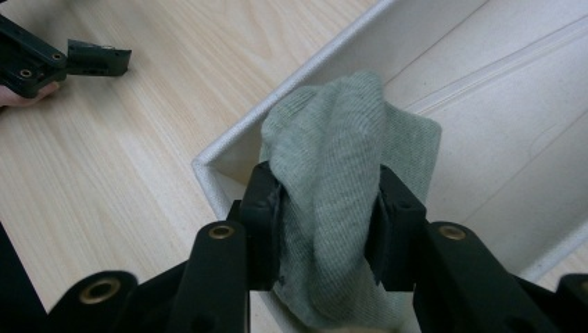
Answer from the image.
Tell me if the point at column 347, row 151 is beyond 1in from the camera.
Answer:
yes
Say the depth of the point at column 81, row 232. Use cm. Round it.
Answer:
I'd estimate 22cm.
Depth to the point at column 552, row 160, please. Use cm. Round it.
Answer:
Roughly 19cm from the viewpoint.
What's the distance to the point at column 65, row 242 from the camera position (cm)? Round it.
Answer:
Roughly 22cm.
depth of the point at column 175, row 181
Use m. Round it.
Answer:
Roughly 0.22m from the viewpoint.
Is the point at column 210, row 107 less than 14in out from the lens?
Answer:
yes
